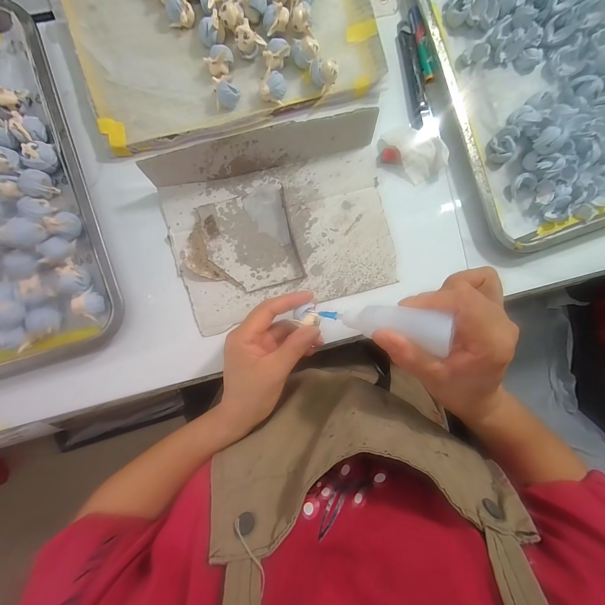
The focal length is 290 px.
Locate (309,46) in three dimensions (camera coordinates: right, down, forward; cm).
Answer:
(0.8, -26.0, 29.7)

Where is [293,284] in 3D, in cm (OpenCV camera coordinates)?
(-1.1, -2.0, 32.5)

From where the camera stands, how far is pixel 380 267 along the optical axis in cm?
33.1

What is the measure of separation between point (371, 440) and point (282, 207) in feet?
0.785

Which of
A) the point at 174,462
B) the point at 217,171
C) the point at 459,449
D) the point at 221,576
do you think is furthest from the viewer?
the point at 217,171

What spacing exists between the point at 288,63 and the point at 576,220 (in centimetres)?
36.3

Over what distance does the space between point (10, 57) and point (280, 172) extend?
304 millimetres

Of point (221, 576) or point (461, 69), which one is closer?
point (221, 576)

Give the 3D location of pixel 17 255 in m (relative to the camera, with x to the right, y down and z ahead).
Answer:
(-0.279, -0.047, 0.287)

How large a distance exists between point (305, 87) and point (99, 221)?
0.259 meters

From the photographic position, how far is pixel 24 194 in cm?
28.7

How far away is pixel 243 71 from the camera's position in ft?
1.031

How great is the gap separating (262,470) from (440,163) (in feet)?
1.162

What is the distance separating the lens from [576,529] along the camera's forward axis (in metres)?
0.217

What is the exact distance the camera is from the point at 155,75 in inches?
12.23

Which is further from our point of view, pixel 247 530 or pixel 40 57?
pixel 40 57

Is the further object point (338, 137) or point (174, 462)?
point (338, 137)

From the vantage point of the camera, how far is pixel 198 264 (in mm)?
314

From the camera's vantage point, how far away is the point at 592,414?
0.682m

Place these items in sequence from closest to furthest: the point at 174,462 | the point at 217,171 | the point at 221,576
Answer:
the point at 221,576, the point at 174,462, the point at 217,171

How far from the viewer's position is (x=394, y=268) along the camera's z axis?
0.333m

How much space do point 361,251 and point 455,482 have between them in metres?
0.226

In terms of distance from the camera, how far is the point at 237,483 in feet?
0.721
